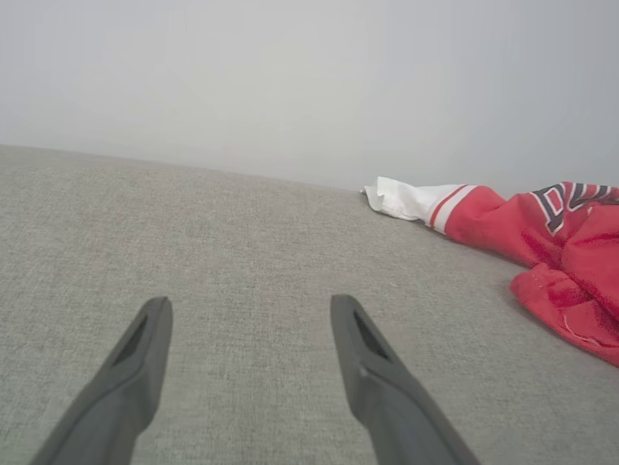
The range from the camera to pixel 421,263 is 303 millimeters.
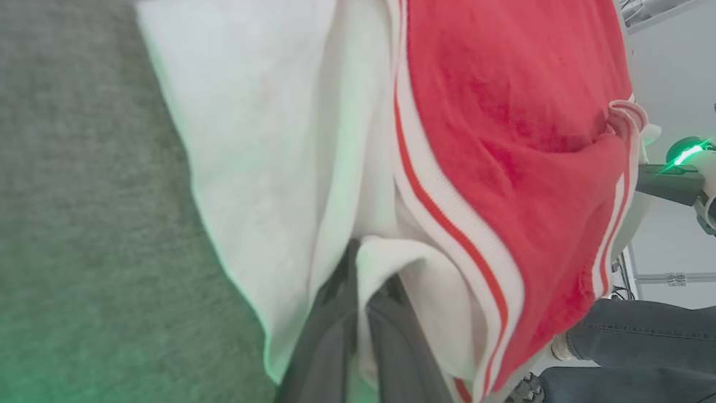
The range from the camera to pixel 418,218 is 105 millimeters.
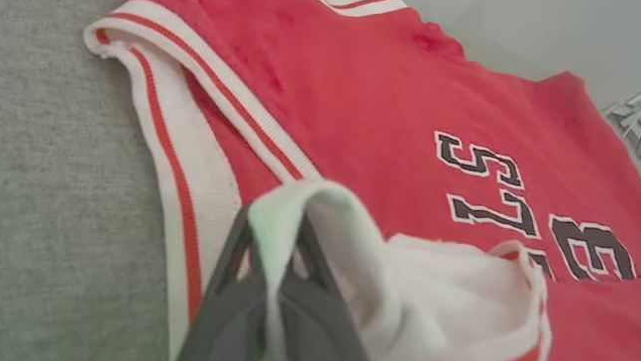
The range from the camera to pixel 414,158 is 216 millimeters.
